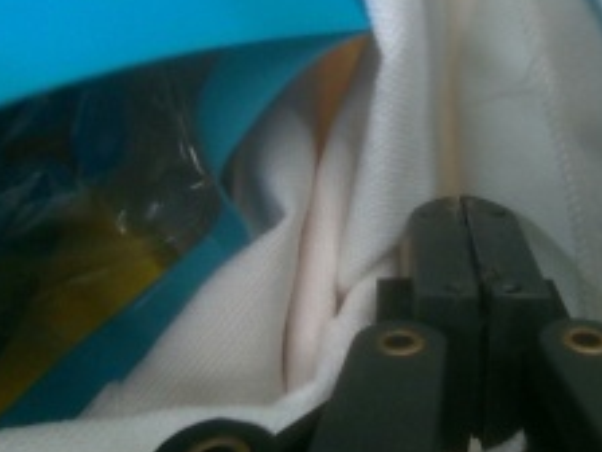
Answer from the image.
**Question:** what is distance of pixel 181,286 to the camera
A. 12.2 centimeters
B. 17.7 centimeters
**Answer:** A. 12.2 centimeters

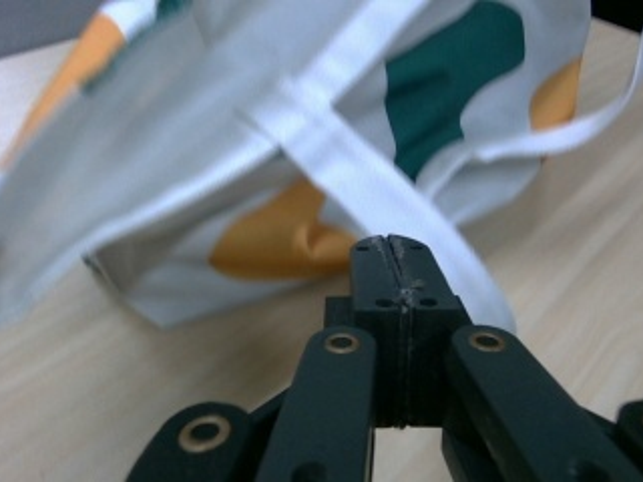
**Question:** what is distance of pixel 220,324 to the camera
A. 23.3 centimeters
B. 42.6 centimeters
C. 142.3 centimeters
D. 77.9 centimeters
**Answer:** A. 23.3 centimeters

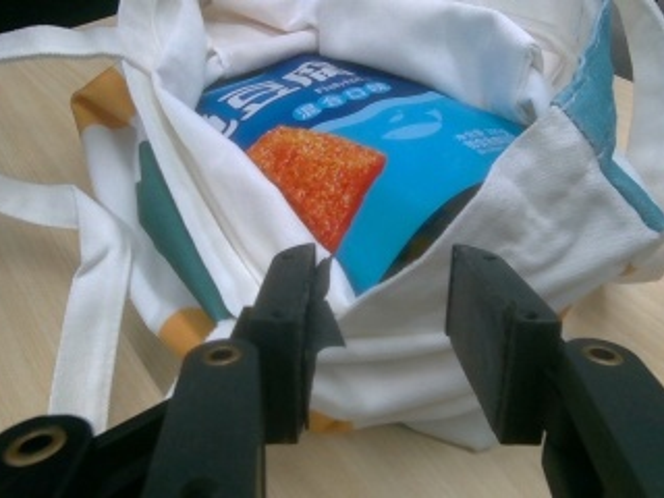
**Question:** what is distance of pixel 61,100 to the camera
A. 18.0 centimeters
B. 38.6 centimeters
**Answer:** B. 38.6 centimeters

